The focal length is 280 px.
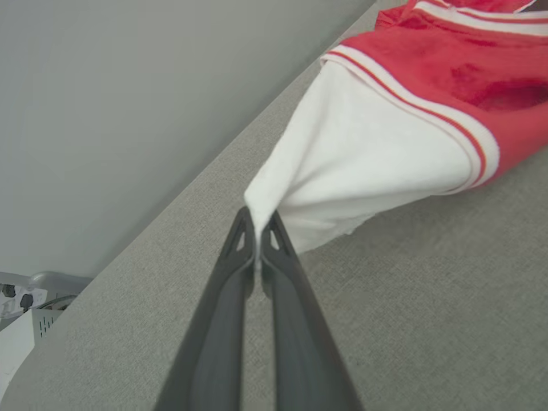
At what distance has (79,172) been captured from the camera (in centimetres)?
40.6

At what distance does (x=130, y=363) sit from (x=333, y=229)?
224mm

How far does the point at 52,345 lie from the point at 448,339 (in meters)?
0.375

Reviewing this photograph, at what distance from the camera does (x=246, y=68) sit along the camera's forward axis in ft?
1.558

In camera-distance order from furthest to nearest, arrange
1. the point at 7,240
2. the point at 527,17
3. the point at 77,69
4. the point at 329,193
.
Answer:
1. the point at 7,240
2. the point at 77,69
3. the point at 527,17
4. the point at 329,193

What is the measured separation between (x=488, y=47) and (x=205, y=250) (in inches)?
9.99

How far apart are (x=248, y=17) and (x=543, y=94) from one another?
0.392 meters

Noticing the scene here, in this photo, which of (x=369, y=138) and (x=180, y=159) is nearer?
(x=369, y=138)

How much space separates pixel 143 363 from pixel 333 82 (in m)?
0.260

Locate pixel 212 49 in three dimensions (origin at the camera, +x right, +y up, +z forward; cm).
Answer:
(-9.6, 24.3, 41.6)

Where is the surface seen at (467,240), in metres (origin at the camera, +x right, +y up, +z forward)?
(0.130, -0.023, 0.198)

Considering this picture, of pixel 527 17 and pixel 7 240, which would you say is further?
pixel 7 240

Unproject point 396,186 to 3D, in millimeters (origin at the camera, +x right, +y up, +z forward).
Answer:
(53, 9, 126)

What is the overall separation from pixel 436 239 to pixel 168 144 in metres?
0.427

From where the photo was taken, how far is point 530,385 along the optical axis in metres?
0.162

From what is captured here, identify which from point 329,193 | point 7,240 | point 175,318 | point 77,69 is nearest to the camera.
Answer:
point 329,193

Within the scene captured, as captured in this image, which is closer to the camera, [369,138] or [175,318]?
[369,138]

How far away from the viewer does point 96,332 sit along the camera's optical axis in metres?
0.263

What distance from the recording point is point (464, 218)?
20.3 cm

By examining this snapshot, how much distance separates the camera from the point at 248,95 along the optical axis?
20.27 inches

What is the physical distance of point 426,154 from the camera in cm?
12.9

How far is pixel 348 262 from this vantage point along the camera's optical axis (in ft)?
0.703

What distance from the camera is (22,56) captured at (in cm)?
27.2
